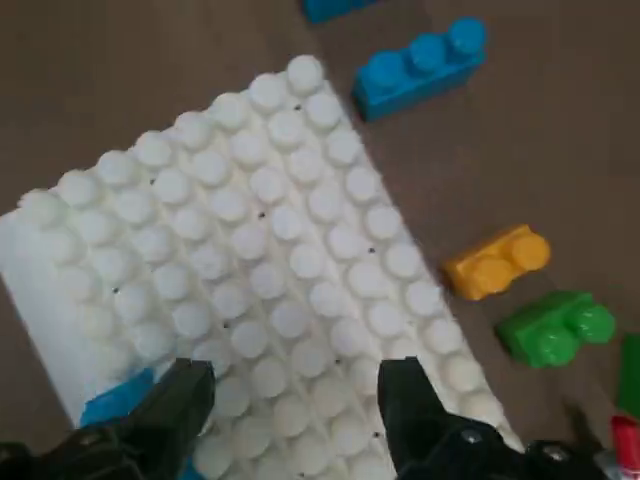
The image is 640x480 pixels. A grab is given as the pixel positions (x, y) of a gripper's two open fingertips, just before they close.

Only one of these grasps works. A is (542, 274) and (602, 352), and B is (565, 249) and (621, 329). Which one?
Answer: A

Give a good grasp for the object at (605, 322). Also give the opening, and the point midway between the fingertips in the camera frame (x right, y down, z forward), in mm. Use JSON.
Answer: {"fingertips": [[518, 289], [581, 364]], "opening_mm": 76, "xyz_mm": [175, 64, 296]}

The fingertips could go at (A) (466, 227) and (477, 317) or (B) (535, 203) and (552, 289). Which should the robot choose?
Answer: A

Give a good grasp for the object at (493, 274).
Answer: [[474, 233], [507, 289]]

